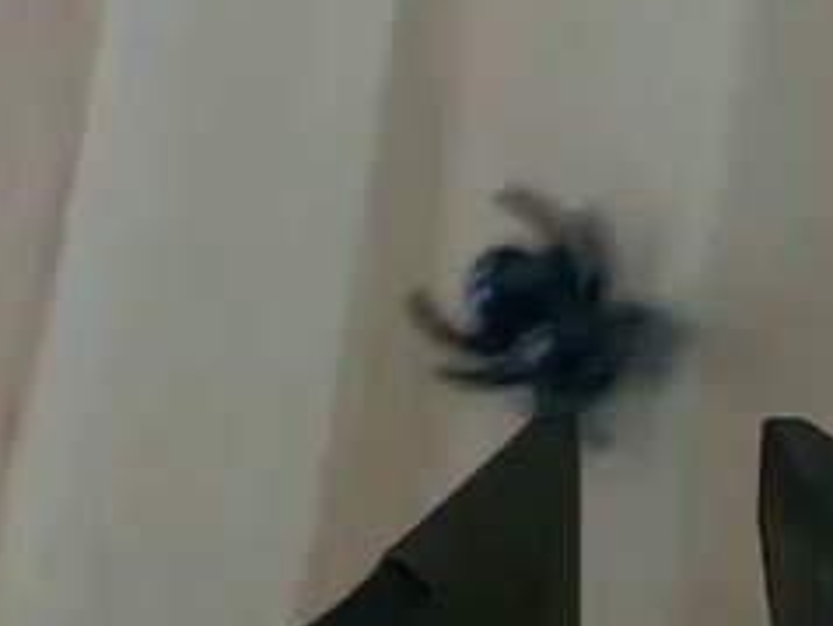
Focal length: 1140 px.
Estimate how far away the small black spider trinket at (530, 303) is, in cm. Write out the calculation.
True span ≈ 2.6 cm
Opposite edges: (476, 256), (632, 391)
Span in pixels = sqrt((632 - 476)^2 + (391 - 256)^2) = 206 px
Depth = focal length * true span / span in pixels = 1140 * 2.6 / 206 = 14.4 cm
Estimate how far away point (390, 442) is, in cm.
14.6
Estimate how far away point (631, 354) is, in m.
0.141
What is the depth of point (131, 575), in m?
0.152
